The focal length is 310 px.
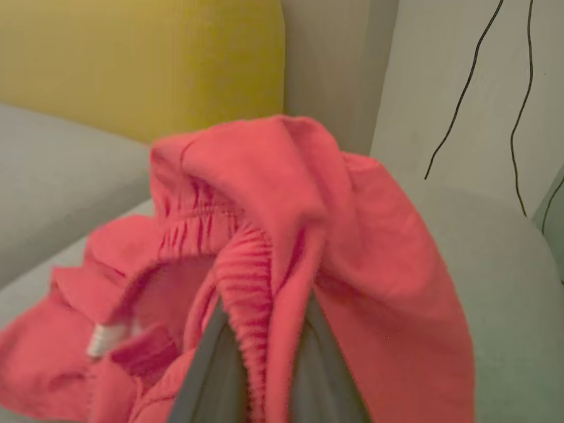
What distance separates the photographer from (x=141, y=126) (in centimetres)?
69.2

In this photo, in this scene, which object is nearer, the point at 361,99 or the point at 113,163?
the point at 113,163

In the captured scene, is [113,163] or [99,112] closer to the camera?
[113,163]

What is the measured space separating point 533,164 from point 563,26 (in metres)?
0.314

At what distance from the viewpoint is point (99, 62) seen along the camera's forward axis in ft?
2.219

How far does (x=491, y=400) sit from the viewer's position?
0.209 m

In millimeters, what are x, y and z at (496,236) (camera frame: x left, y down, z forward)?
(-259, 31, 375)

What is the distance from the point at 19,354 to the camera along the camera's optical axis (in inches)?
7.87

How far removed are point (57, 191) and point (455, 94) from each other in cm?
93.7

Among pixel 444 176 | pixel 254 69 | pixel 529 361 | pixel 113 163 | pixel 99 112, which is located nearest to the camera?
pixel 529 361

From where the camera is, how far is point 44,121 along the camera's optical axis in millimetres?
744

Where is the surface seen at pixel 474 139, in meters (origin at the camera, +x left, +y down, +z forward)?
(-0.522, -0.196, 0.856)

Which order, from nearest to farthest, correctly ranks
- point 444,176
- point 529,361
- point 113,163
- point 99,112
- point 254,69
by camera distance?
point 529,361 → point 113,163 → point 254,69 → point 99,112 → point 444,176

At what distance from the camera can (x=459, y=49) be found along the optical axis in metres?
0.787

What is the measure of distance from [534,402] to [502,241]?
0.661ft

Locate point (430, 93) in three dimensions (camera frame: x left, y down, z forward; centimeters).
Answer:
(-40.5, -32.3, 86.6)

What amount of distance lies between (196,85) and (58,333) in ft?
1.626

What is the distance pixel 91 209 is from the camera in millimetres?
468

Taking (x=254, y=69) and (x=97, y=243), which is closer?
(x=97, y=243)

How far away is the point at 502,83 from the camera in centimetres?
77.2

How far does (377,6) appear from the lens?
0.682 metres

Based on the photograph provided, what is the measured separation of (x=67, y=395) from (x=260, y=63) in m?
0.664

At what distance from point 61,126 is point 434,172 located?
3.370 ft
